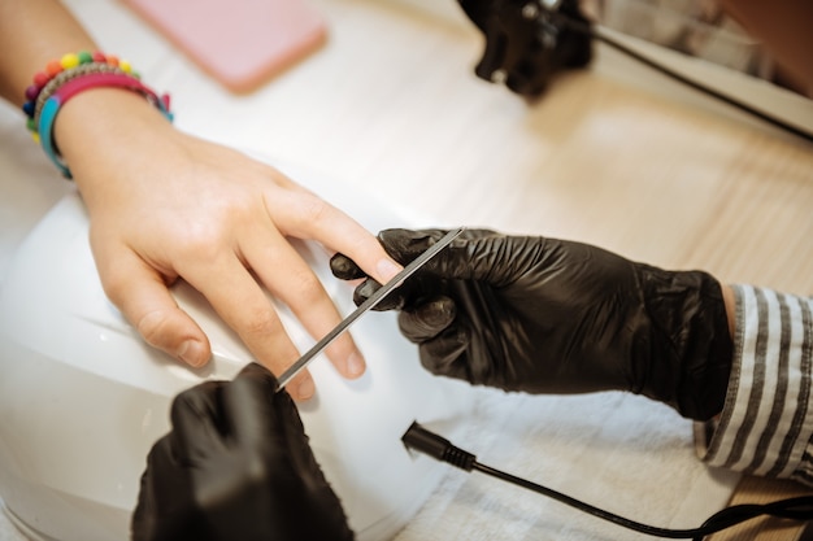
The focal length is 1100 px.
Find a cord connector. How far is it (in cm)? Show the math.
Position in the image: (437, 446)
Edge pixels: (404, 432), (473, 465)
Size in the image = √((473 - 404)² + (465 - 432)²) = 76 px
Physical size ≈ 3.6 cm
Depth = focal length · physical size / size in the image = 1100 · 3.6 / 76 = 52.1 cm
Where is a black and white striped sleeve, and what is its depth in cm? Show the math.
Position in the image: (769, 389)
Edge pixels: (761, 475), (774, 293)
Size in the image = √((774 - 761)² + (475 - 293)²) = 182 px
Physical size ≈ 8.7 cm
Depth = focal length · physical size / size in the image = 1100 · 8.7 / 182 = 52.6 cm
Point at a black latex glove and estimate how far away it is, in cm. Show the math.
Position in the image: (557, 319)
Edge pixels: (335, 273), (729, 354)
Size in the image = √((729 - 335)² + (354 - 273)²) = 402 px
Physical size ≈ 19.6 cm
Depth = focal length · physical size / size in the image = 1100 · 19.6 / 402 = 53.6 cm
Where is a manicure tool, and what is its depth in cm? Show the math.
Position in the image: (366, 306)
Edge pixels: (277, 384), (464, 227)
Size in the image = √((464 - 277)² + (384 - 227)²) = 244 px
Physical size ≈ 10.5 cm
Depth = focal length · physical size / size in the image = 1100 · 10.5 / 244 = 47.3 cm
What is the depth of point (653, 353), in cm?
53.9
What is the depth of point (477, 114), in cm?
70.7
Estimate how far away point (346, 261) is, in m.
0.503
